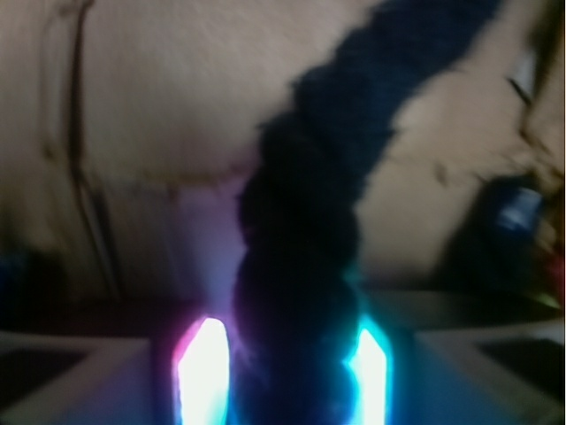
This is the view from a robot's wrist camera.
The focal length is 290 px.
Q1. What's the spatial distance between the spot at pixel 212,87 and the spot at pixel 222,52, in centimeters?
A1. 0.8 centimeters

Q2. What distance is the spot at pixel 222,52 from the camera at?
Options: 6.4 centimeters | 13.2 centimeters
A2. 6.4 centimeters

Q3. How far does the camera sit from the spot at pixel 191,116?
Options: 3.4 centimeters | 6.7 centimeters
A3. 6.7 centimeters

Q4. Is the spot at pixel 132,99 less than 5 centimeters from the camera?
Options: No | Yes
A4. No

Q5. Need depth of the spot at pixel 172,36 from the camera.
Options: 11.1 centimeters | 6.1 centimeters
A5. 6.1 centimeters

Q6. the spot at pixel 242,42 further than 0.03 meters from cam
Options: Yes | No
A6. Yes

